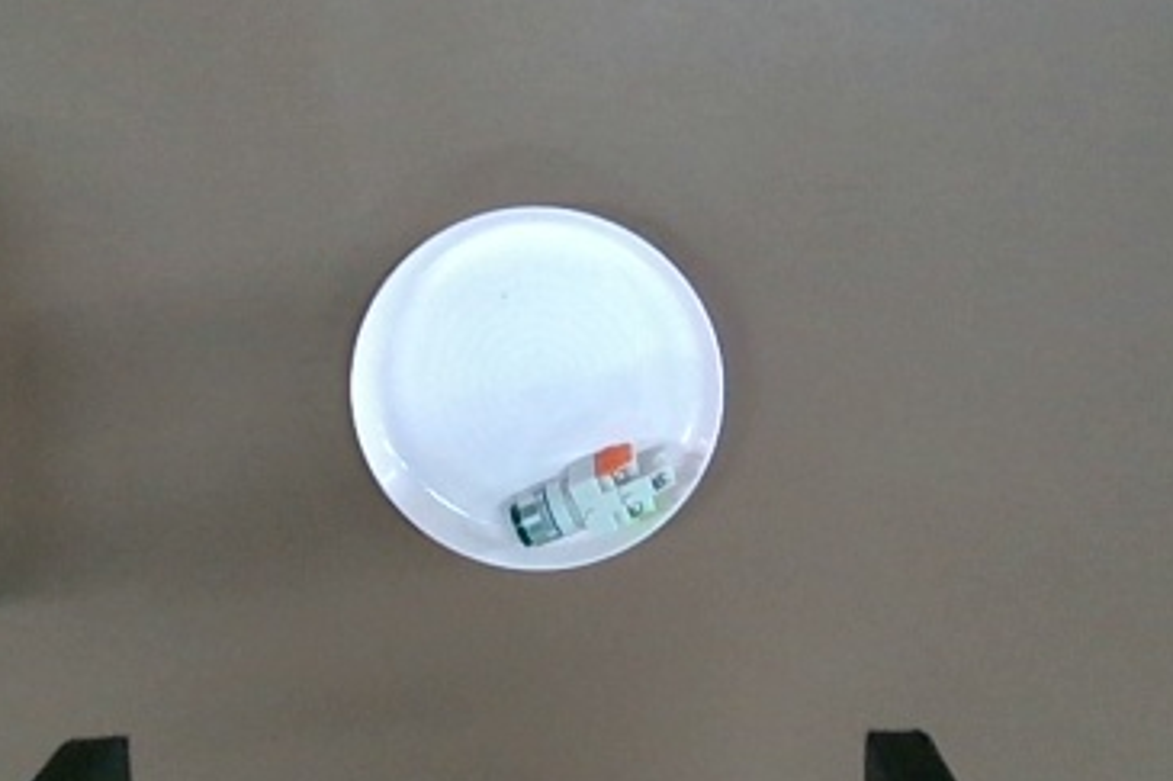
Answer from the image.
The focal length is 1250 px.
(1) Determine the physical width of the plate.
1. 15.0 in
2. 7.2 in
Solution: 2
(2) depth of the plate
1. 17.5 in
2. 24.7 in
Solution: 2
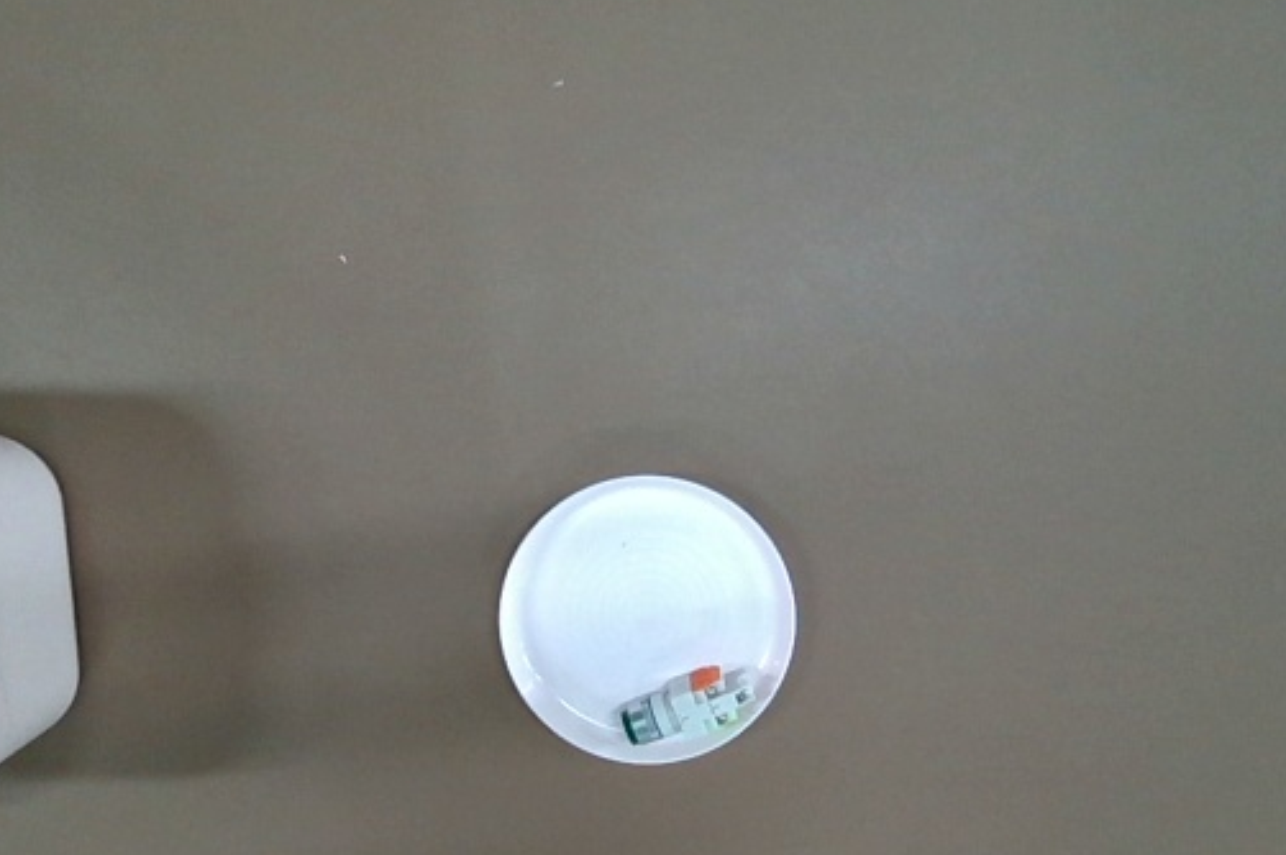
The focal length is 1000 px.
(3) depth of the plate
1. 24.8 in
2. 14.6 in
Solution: 1
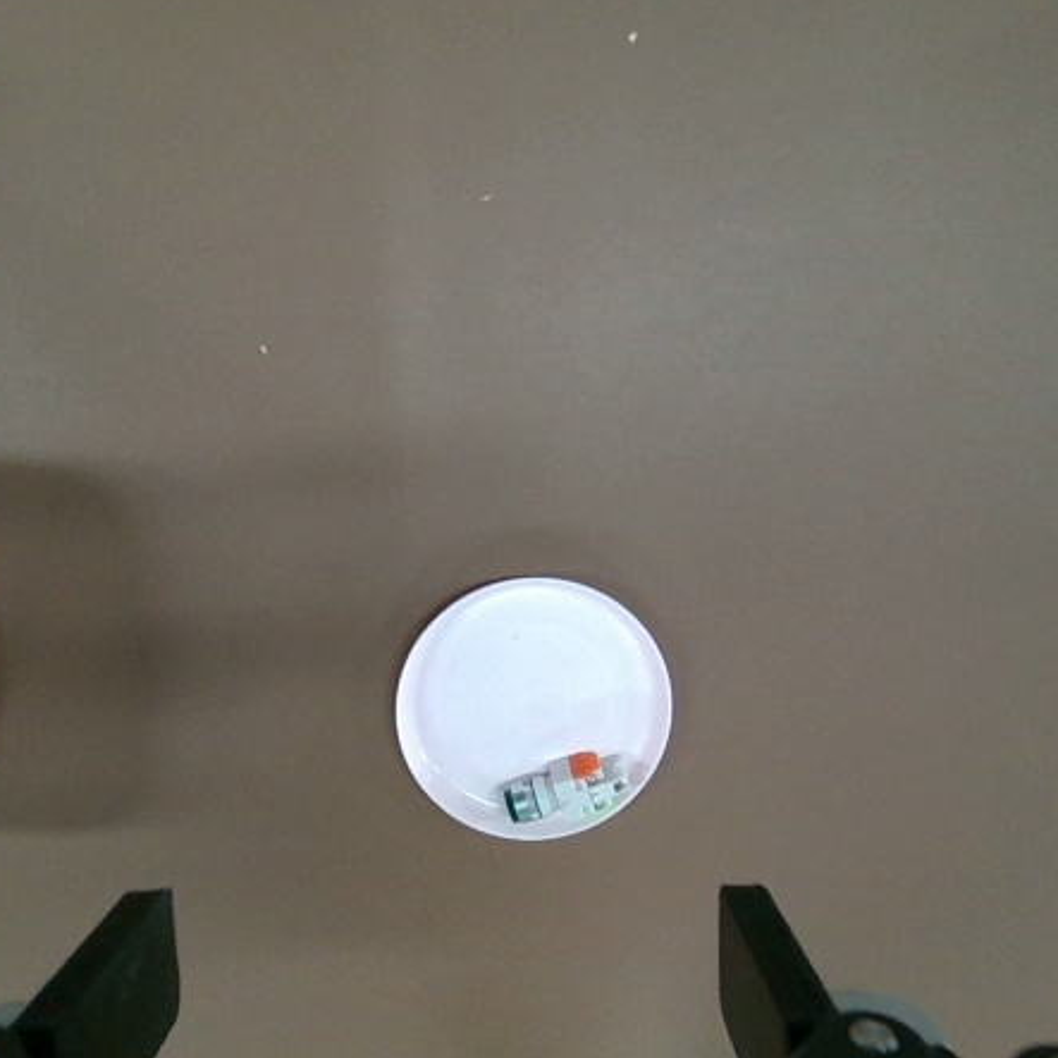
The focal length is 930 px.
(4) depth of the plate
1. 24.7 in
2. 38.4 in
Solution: 1
